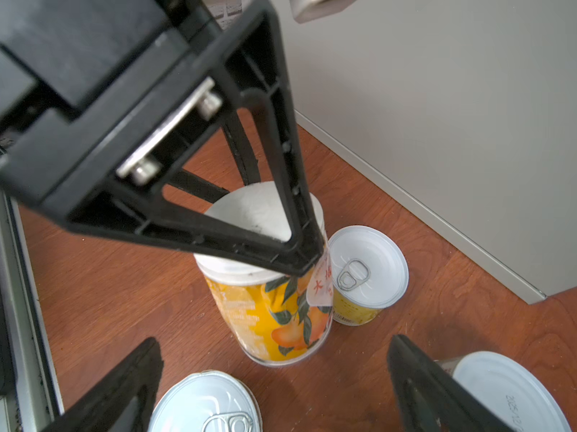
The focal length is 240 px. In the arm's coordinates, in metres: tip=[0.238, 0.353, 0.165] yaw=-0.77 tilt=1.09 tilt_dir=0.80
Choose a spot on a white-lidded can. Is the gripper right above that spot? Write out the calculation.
White-lidded can: pixel (498, 381)
Spot straight below the gripper: (270, 362)
Gap right in the image ≈ 0.164 m
Gap up in the image ≈ -0.007 m
Image right, in the arm's axes = (cos(yaw), sin(yaw)) = (cos(-0.77), sin(-0.77)) = (0.718, -0.696)
Image up, in the arm's axes = (-sin(yaw), cos(yaw)) = (0.696, 0.718)
Move = gap right × image right + gap up × image up = 0.164 × (0.718, -0.696) + (-0.007) × (0.696, 0.718) = (0.113, -0.119) m
New position = tip + move = (0.238, 0.353) + (0.113, -0.119) = (0.351, 0.234) m
Length of the move = √(0.113² + (-0.119)²) = 0.164 m
Lined up (within 0.02 m)? 0.164 ≥ 0.02, so no
